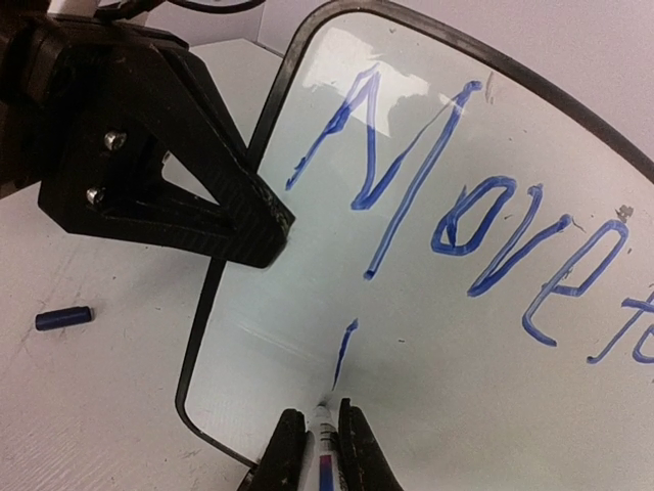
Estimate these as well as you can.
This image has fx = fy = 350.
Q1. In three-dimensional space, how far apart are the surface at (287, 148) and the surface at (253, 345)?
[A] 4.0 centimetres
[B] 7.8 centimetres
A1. [B] 7.8 centimetres

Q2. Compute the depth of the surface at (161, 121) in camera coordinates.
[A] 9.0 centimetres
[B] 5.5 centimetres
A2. [A] 9.0 centimetres

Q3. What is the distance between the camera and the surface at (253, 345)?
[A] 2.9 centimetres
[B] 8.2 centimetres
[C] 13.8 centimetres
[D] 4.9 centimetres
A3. [C] 13.8 centimetres

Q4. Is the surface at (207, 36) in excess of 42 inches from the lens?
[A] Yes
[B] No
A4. [B] No

